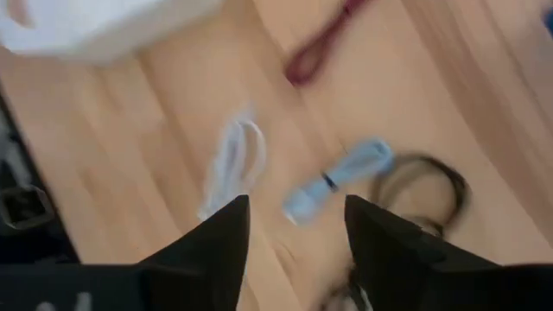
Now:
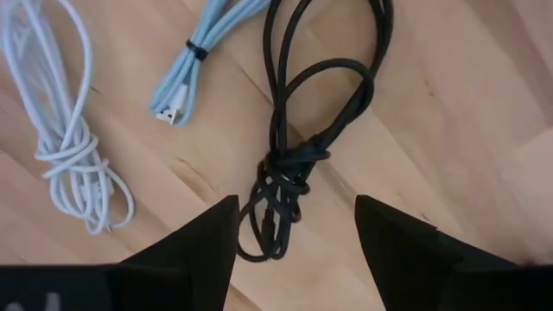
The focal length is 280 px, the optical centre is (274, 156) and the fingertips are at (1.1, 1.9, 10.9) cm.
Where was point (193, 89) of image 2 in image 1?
[317, 205]
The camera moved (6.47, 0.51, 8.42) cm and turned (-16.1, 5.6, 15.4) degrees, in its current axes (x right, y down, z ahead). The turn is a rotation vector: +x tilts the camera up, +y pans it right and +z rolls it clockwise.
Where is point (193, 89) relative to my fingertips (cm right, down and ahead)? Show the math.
Match in image 1: (317, 205)
Lens distortion: small
Corrected for the turn = (317, 205) rotated by (16.1, -5.6, -15.4) degrees = (290, 117)
Parallax in x = 290 − 193 = 97 px
Pixels from centre = 290 − 274 = 16 px
Depth = (focal length × move right − pixels from centre × move ahead) ÷ parallax = (280 × 6.47 − 16 × 8.42) ÷ 97 = (1811.6 − 134.72) ÷ 97 = 1676.88 ÷ 97 = 17.3 cm
Right of the camera = (x − centre x) × depth ÷ focal length = (193 − 274) × 17.3 ÷ 280 = -5.0 cm
Down from the camera = (y − centre y) × depth ÷ focal length = (89 − 156) × 17.3 ÷ 280 = -4.1 cm
From the fingertips = (right, down, depth) − fingertips = (-5.0, -4.1, 17.3) − (1.1, 1.9, 10.9) = (-6.1, -6.0, 6.4) cm
Would closing now pinch that exact spot? no
